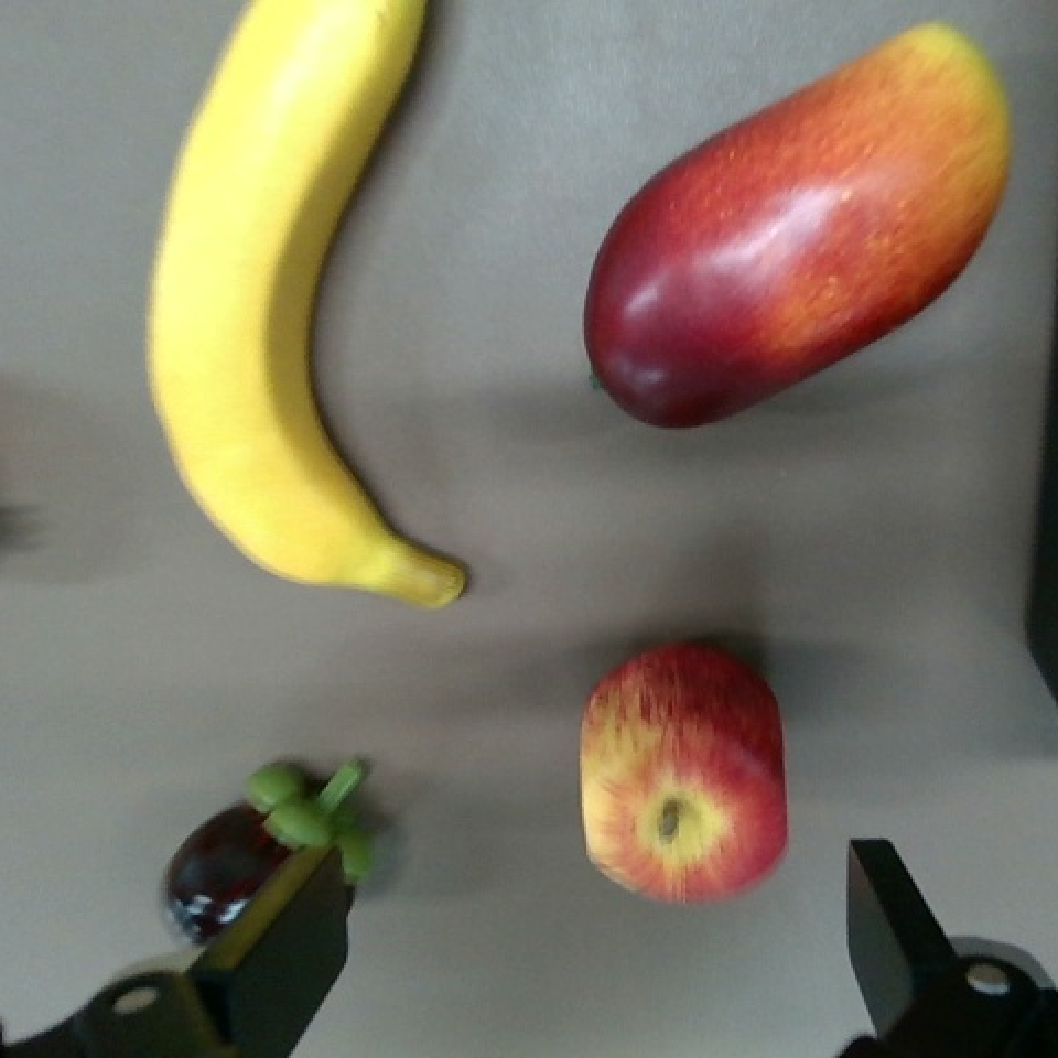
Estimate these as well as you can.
[request] With x increasing rightward, is the step dx from the image centre to the green cap located at (300, 823) positive?
[reply] no
[request] To crop away whatever lies beyond the apple located at (684, 772), on the side opposite the green cap located at (300, 823), which edge of the image would you trim, left or right?
[reply] right
[request] Starting at the middle of the photo, does the path to the banana located at (274, 331) head away from or towards the left border?
[reply] towards
[request] Seen through the front of a slide of this image, which side holds the banana located at (274, 331), right or left?
[reply] left
